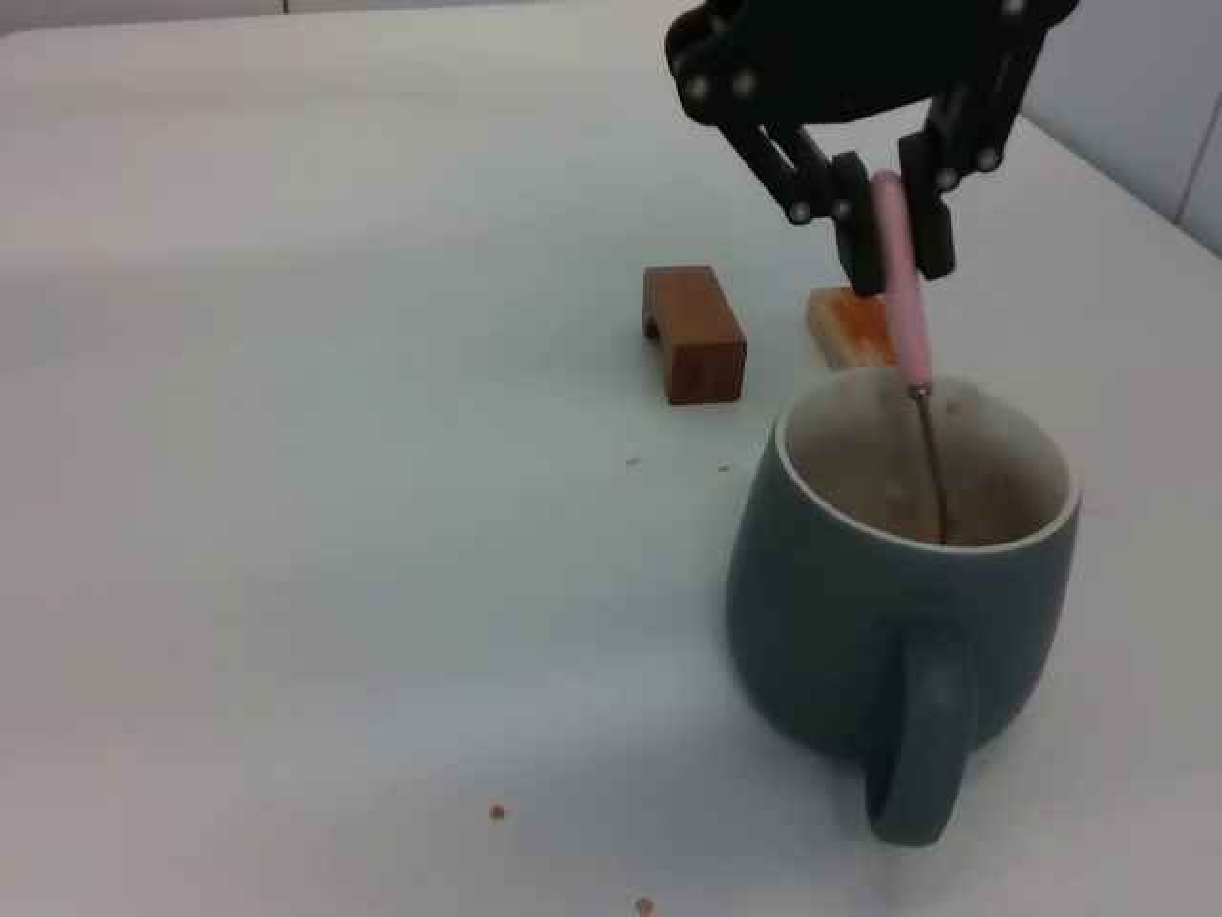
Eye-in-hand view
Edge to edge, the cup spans 9 cm.
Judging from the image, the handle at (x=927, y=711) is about 5 cm long.
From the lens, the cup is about 29 cm away.
